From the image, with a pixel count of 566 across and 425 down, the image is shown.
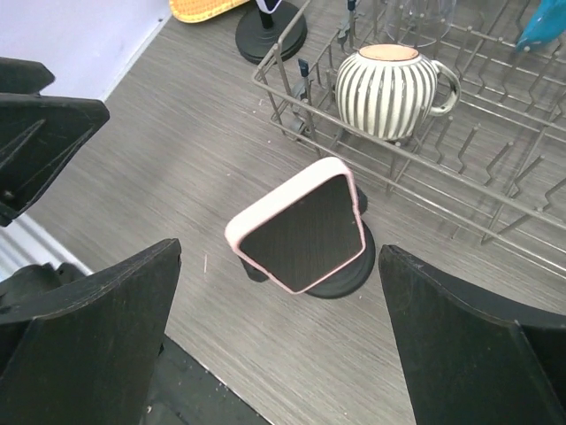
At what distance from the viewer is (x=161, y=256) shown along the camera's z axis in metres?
0.129

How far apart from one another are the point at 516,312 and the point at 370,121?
292 mm

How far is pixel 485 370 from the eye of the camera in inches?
2.80

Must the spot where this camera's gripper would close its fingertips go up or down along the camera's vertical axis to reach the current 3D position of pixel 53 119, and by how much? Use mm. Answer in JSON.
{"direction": "up", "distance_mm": 69}

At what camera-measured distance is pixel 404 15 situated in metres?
0.407

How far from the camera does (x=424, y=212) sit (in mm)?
415

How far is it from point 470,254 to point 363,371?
0.177 metres

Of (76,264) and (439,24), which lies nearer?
(439,24)

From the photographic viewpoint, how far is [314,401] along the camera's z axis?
380 mm

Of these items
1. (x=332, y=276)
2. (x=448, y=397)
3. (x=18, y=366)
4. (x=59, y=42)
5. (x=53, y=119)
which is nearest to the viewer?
(x=18, y=366)

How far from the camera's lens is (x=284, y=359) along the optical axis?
1.308 feet

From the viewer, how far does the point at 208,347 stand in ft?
1.377

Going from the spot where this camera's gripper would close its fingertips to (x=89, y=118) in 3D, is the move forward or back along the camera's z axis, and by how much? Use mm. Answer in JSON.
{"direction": "forward", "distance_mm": 56}

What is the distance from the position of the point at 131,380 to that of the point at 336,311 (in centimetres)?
32.3

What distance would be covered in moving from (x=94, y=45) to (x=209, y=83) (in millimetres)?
224

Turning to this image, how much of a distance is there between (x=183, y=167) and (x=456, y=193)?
14.38 inches

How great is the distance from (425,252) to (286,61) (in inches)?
13.27

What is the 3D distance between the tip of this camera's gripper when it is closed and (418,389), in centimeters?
7.2

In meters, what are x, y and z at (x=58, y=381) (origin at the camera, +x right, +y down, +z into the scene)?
(-0.047, 0.035, 0.071)

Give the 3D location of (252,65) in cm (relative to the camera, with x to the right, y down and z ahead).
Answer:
(-4.9, -22.4, 52.7)

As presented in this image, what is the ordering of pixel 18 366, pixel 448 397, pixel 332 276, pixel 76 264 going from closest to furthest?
pixel 18 366, pixel 448 397, pixel 332 276, pixel 76 264

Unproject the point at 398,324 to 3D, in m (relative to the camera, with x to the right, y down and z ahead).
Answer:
(0.041, 0.041, 0.125)

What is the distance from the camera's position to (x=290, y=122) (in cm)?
48.3

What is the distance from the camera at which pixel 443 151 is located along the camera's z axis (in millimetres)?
430

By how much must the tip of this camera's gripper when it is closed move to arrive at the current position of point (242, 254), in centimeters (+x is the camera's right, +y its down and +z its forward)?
(-2.0, 0.5, 4.1)

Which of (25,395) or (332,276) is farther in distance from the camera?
(332,276)

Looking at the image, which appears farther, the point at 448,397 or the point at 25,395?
the point at 448,397
